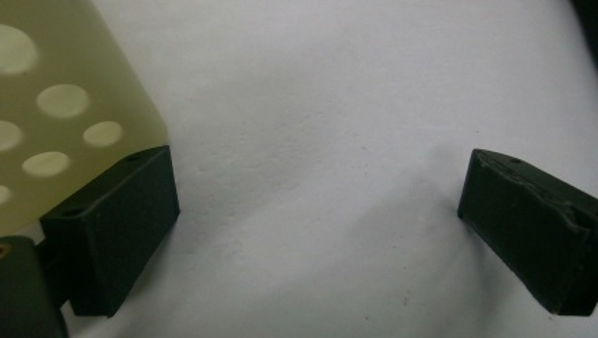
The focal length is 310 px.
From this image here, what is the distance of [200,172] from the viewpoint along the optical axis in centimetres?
10.2

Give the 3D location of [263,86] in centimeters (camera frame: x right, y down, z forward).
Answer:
(-1.4, -3.2, 11.7)

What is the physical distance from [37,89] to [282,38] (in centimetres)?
8.8

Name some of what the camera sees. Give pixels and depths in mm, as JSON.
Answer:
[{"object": "yellow basket", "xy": [57, 106], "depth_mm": 67}]

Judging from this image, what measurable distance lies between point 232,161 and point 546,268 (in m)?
0.09

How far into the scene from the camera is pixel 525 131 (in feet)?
0.36

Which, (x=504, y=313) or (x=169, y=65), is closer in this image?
(x=504, y=313)

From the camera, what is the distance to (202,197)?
0.10 m

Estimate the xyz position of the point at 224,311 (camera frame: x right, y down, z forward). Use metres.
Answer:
(-0.021, 0.040, 0.085)

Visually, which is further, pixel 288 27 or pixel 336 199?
pixel 288 27

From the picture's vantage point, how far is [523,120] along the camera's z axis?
11.3cm

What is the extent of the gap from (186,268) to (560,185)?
96 millimetres

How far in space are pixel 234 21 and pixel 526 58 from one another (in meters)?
0.12

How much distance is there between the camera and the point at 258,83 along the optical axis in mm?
117

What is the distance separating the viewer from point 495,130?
11.1 cm

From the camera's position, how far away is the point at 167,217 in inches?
3.27

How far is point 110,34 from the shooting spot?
0.13 meters

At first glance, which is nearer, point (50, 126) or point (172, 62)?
point (50, 126)
